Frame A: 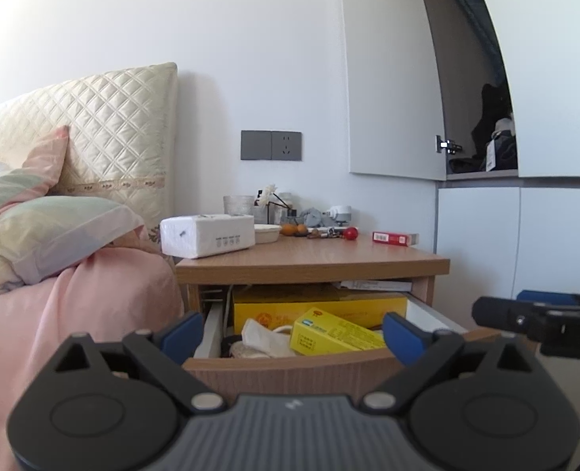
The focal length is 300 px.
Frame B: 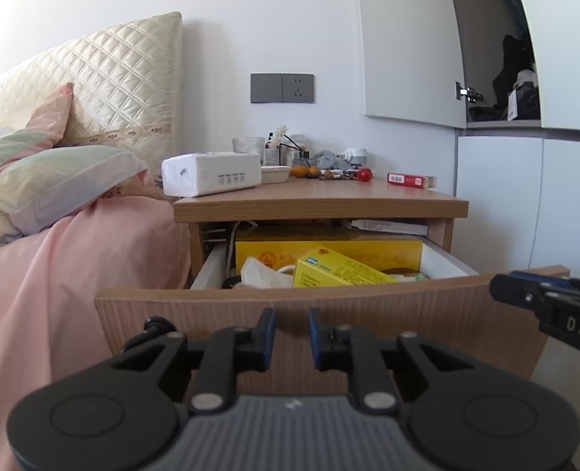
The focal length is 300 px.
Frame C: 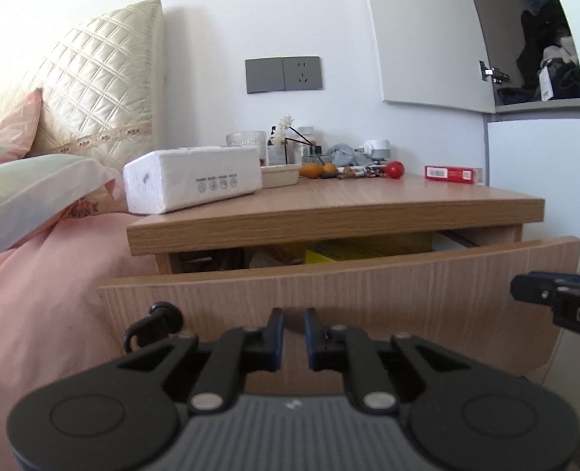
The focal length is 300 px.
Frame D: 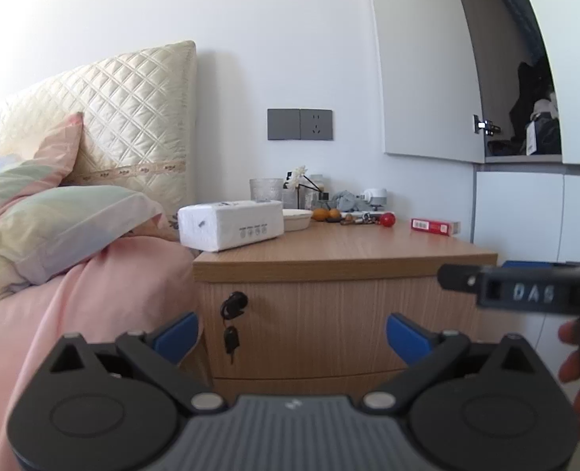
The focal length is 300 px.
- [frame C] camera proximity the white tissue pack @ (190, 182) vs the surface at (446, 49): The white tissue pack @ (190, 182)
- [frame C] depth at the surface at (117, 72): 44.5 centimeters
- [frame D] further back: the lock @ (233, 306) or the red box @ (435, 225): The red box
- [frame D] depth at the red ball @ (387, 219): 55.9 centimeters
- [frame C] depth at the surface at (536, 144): 47.0 centimeters
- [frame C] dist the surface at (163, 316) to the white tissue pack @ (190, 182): 14.9 centimeters
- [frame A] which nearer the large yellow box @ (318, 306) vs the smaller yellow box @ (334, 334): The smaller yellow box
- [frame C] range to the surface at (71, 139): 45.2 centimeters
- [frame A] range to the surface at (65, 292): 26.6 centimeters
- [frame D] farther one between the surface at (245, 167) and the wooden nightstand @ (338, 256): The surface at (245, 167)
